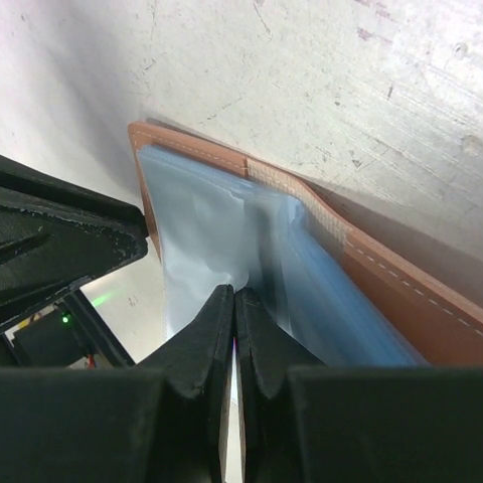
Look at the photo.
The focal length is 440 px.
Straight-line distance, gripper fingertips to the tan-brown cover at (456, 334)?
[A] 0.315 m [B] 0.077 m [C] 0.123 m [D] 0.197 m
[B]
